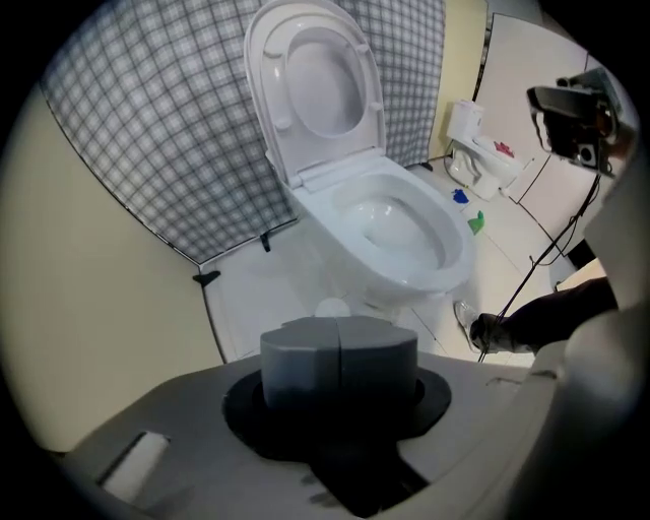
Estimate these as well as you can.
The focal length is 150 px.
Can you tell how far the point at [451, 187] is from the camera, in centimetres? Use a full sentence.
The range from the camera to the point at [451, 187] is 95.8 centimetres.

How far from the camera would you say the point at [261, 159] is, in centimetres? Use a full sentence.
Seen from the camera, the point at [261, 159] lies at a depth of 54.4 centimetres.

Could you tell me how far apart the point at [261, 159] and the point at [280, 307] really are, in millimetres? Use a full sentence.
The estimated distance from the point at [280, 307] to the point at [261, 159] is 652 millimetres.

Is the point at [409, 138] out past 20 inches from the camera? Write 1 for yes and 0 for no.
1

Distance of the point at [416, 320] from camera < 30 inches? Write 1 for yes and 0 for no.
1

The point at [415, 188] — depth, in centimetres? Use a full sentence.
The point at [415, 188] has a depth from the camera of 38.7 centimetres.

